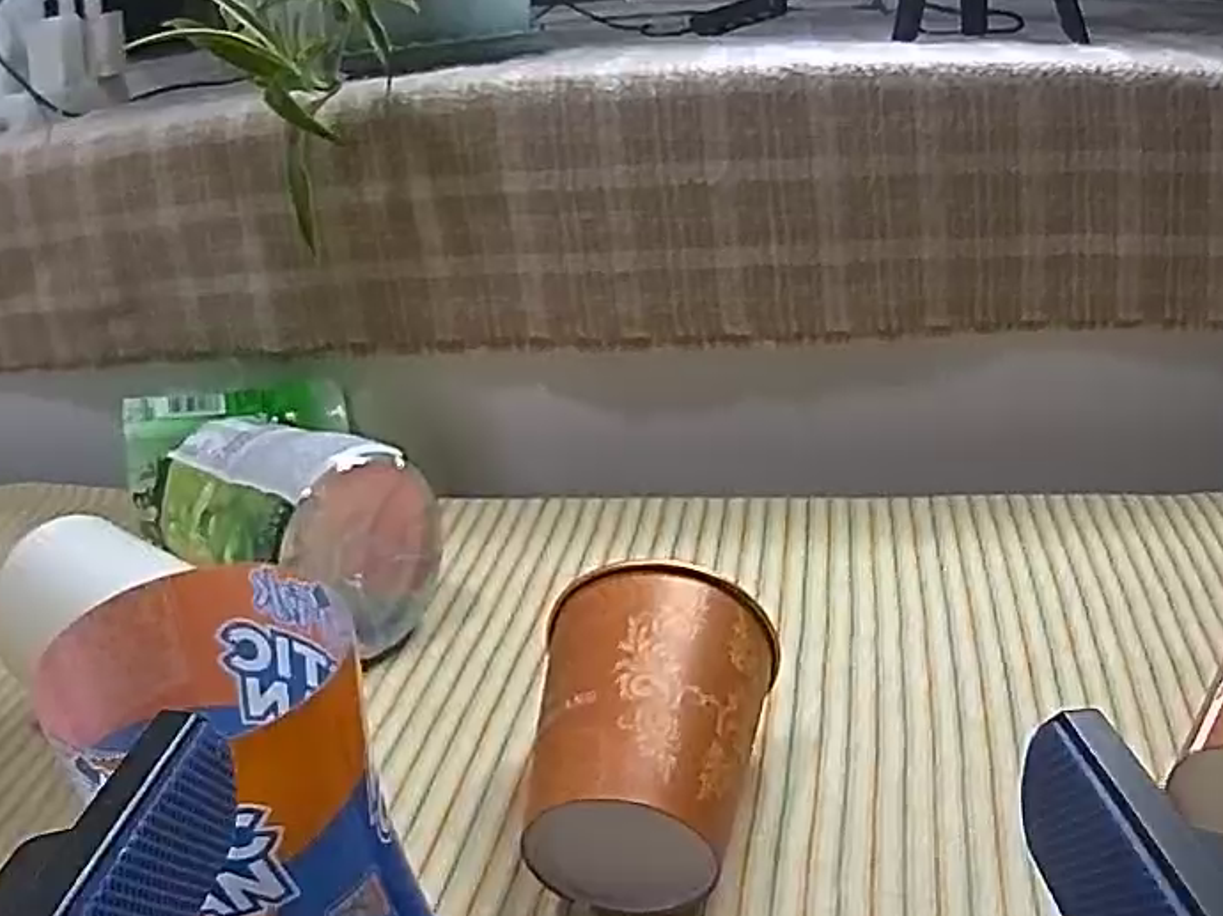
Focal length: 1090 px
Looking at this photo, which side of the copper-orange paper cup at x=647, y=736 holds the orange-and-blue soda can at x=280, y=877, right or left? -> Left
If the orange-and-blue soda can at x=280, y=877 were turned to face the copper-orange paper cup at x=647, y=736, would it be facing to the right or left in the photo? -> Right
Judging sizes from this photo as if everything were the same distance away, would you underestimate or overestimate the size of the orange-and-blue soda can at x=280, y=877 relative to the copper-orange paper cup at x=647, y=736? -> Overestimate
